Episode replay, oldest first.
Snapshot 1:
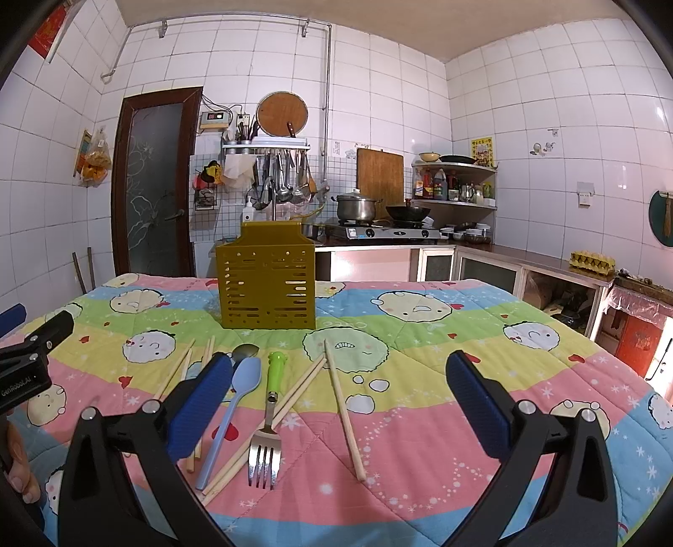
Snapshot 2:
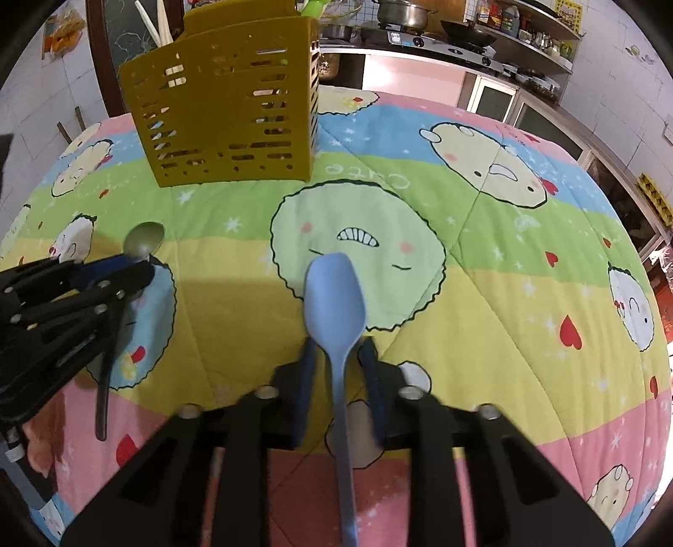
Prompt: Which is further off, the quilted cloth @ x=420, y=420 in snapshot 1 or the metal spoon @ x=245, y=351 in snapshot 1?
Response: The metal spoon

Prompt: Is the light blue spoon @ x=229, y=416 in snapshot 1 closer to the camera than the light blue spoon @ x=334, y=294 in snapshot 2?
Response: Nope

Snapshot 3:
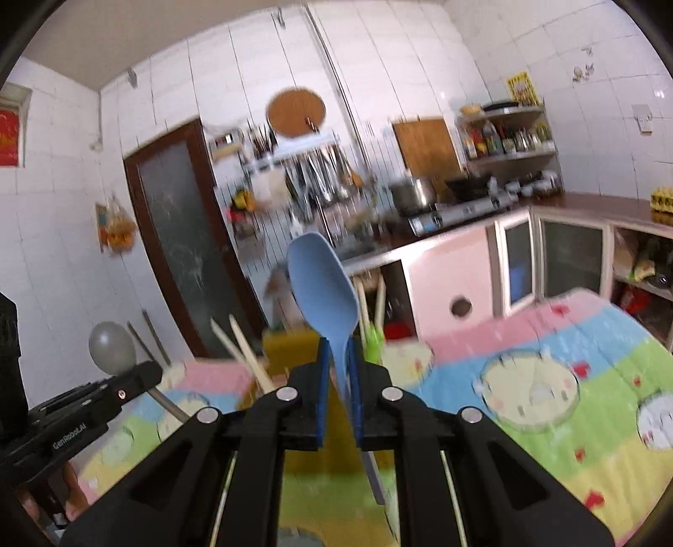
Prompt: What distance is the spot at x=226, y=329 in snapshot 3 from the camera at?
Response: About 166.4cm

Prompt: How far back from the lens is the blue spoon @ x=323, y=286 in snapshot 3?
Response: About 14.0cm

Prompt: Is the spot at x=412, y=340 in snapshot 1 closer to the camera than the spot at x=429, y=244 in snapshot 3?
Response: Yep

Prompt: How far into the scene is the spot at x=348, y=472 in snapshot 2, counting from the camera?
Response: About 8.9cm

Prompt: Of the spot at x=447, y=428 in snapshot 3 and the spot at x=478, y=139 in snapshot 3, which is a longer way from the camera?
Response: The spot at x=478, y=139 in snapshot 3

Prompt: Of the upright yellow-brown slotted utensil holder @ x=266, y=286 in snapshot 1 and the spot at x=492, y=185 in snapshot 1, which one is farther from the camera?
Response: The spot at x=492, y=185 in snapshot 1

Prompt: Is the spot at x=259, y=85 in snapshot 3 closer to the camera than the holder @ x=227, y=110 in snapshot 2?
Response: Nope

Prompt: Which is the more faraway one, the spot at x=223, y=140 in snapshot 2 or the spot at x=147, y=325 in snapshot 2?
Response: The spot at x=223, y=140 in snapshot 2

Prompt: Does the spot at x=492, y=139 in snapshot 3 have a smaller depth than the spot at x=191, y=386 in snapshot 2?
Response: Nope

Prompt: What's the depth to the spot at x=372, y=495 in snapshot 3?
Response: About 20.2cm

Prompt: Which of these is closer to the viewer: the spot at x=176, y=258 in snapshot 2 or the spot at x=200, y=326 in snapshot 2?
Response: The spot at x=200, y=326 in snapshot 2

